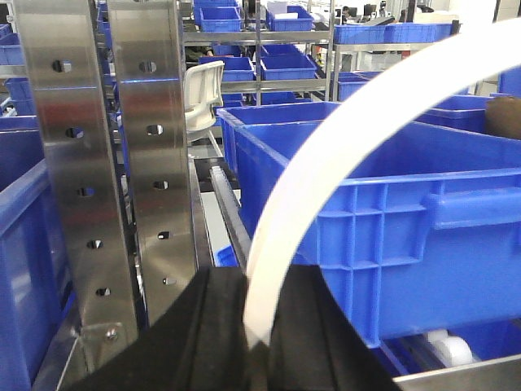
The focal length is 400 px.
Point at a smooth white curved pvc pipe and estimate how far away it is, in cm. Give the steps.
Pixel: (349, 138)
Edge pixels: (248, 284), (479, 28)
Size in the image = √((479 - 248)² + (284 - 28)²) = 345 px
Actual size ≈ 7.4 cm
Depth = focal length × actual size / size in the image = 400 × 7.4 / 345 = 8.6 cm
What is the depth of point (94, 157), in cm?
30.6
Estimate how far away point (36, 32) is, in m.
0.269
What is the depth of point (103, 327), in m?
0.352
